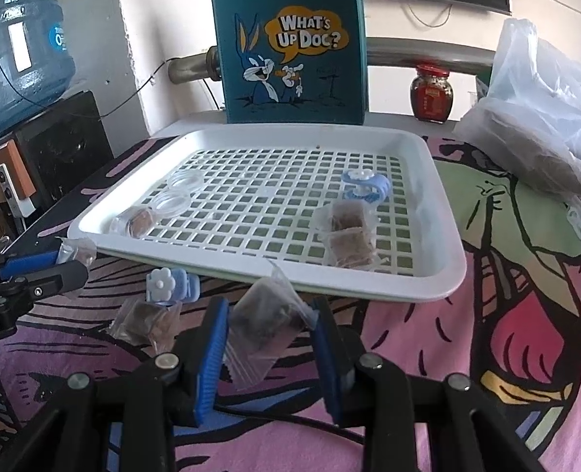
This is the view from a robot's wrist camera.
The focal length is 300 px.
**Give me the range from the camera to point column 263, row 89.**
48.5 cm

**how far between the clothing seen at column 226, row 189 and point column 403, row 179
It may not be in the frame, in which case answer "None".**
None

